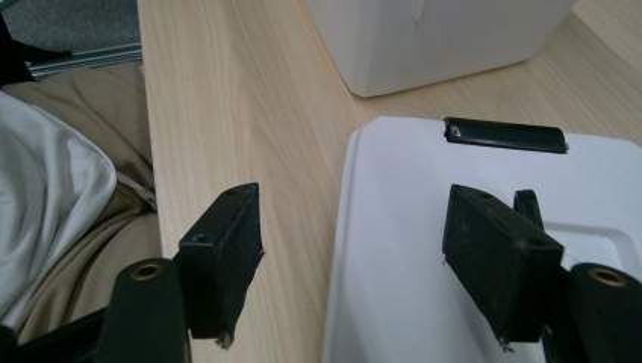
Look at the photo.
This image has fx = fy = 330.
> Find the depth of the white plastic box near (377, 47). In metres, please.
0.194
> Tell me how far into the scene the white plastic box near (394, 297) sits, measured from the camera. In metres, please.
0.149
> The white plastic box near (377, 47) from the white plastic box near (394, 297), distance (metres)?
0.139
